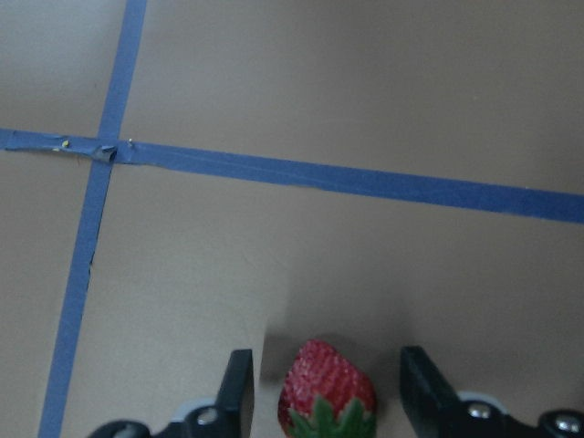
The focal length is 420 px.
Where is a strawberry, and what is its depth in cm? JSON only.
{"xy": [327, 397], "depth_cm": 13.4}
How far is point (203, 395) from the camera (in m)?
0.164
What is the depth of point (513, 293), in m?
0.147
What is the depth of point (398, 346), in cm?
15.2
